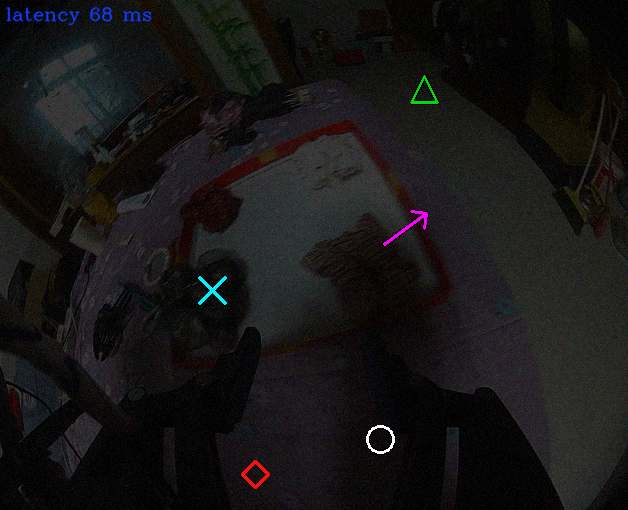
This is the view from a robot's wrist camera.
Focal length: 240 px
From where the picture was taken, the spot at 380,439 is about 146 mm away.
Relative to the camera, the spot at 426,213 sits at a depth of 219 mm.
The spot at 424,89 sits 1600 mm from the camera.
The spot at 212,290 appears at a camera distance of 199 mm.
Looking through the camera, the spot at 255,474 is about 157 mm away.
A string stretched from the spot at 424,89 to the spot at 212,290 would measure 2512 mm.
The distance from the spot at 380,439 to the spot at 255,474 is 118 mm.
